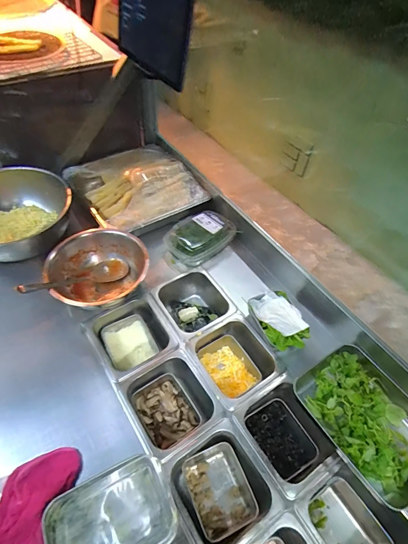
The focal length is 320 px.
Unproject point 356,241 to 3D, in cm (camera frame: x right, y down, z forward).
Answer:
(94.6, -18.7, 201.4)

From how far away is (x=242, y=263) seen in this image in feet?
2.938

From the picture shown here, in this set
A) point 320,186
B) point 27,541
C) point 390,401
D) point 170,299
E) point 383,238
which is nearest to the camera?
point 27,541

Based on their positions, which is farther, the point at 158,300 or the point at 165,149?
the point at 165,149

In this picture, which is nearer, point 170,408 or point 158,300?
point 170,408

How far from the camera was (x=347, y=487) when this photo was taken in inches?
25.39

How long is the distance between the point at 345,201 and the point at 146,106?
4.778 feet

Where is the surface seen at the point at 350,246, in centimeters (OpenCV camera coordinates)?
(93.6, -16.1, 206.8)

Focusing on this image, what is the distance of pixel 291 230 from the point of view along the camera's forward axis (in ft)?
6.972

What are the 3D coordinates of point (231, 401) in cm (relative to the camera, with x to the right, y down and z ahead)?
(5.6, 26.4, 66.1)

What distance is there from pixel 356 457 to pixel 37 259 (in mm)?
890

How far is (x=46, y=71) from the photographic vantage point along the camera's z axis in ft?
2.902

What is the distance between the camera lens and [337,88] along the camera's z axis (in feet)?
5.948

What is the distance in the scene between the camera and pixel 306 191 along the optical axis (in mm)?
2176

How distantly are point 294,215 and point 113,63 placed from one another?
1.542 m

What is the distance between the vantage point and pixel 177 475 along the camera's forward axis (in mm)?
646

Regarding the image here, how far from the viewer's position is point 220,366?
2.593 feet

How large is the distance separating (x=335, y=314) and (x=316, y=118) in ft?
5.075

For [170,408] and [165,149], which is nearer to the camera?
[170,408]

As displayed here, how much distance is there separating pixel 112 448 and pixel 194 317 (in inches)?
14.63

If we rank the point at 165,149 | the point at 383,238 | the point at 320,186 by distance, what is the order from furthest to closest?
the point at 320,186 → the point at 383,238 → the point at 165,149

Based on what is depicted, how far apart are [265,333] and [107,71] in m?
0.877

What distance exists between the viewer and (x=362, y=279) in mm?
1881
